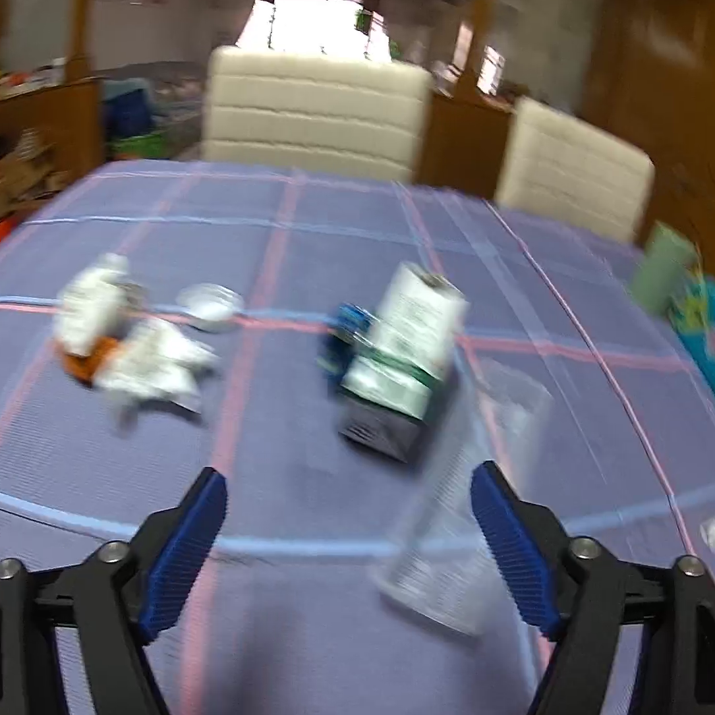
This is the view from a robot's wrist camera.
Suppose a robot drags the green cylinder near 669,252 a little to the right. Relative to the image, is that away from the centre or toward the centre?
Away from the centre.
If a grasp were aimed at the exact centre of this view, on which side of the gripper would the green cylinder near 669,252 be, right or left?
Right.
